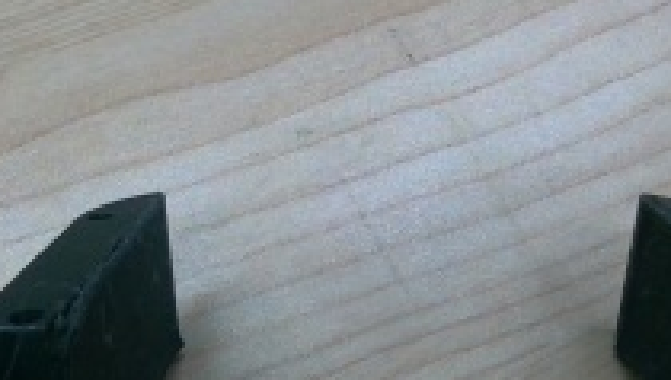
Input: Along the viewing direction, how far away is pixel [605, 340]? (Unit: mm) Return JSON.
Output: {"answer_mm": 102}
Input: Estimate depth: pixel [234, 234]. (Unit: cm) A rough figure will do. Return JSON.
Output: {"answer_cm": 11}
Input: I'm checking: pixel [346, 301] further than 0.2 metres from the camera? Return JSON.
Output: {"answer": false}
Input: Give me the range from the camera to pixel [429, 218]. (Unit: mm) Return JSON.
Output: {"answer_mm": 114}
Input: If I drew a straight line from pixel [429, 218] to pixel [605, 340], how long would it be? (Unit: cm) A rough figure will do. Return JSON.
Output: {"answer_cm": 3}
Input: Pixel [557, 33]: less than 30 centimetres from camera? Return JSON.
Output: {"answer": true}
